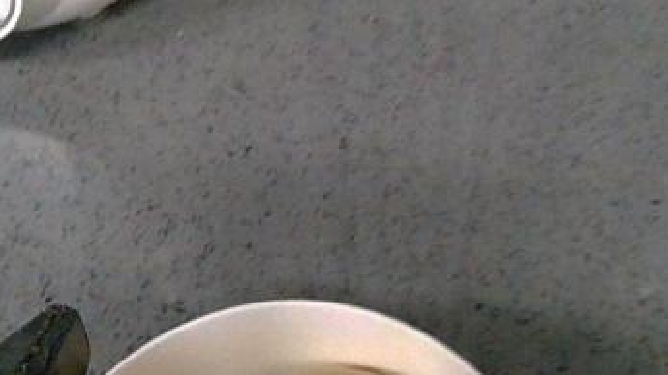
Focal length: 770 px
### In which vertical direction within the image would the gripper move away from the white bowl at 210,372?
up

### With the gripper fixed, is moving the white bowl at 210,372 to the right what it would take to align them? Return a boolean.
True

